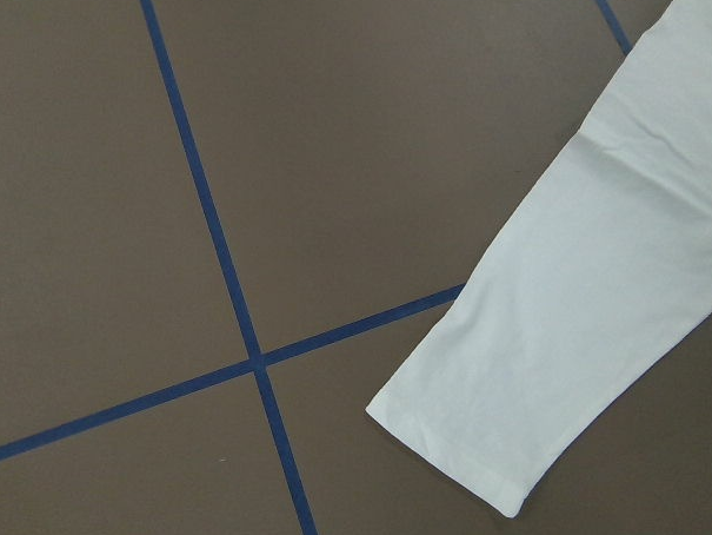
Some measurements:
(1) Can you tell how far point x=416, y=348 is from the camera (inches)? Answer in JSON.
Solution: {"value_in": 16.9}
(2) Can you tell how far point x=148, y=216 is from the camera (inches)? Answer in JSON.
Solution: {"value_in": 17.8}
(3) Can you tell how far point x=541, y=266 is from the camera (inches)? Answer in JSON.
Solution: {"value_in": 17.6}
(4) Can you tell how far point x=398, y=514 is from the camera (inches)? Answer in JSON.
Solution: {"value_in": 15.8}
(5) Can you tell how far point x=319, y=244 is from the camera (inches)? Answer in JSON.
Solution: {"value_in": 17.7}
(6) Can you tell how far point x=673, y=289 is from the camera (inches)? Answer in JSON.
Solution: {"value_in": 17.6}
